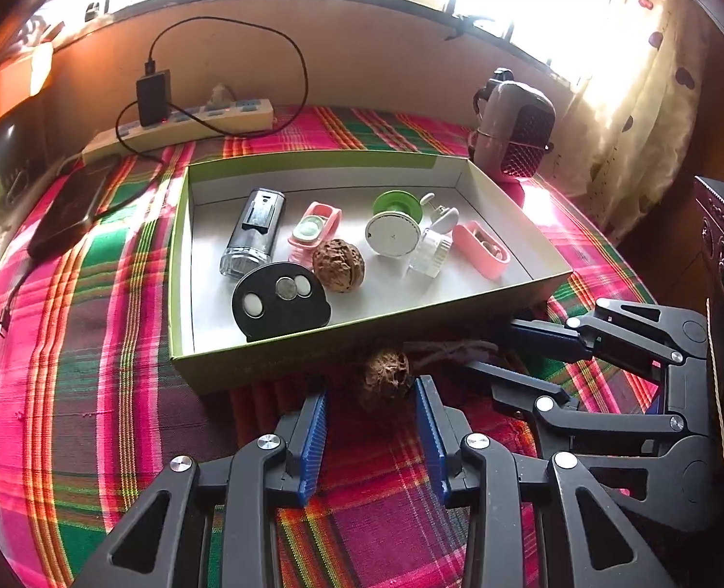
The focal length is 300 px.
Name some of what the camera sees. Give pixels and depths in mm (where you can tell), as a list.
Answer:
- plaid cloth (105, 318)
- green-and-white spool (395, 222): 168 mm
- dark phone (66, 212)
- shallow green-sided box (182, 251): 138 mm
- pale curtain (633, 125)
- walnut (338, 265): 146 mm

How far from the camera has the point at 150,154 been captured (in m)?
0.250

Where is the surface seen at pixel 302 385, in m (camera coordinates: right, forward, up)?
(-0.027, 0.127, -0.040)

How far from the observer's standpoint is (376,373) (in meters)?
0.113

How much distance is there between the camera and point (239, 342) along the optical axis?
13.3 cm

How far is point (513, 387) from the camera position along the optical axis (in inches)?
4.40

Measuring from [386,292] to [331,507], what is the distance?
11.6 centimetres

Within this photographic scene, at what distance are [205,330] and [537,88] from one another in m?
0.730

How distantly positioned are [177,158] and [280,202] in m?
0.179

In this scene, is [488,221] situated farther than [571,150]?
No

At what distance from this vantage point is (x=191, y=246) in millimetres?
161

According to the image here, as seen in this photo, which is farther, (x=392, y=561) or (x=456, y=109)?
(x=456, y=109)

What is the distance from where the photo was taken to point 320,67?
361 mm

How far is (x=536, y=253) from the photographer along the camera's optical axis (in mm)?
202

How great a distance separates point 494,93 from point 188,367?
36.1 cm

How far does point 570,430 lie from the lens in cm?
7.9

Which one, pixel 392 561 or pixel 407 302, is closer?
pixel 392 561

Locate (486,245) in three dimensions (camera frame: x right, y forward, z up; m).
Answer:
(0.090, 0.202, 0.036)
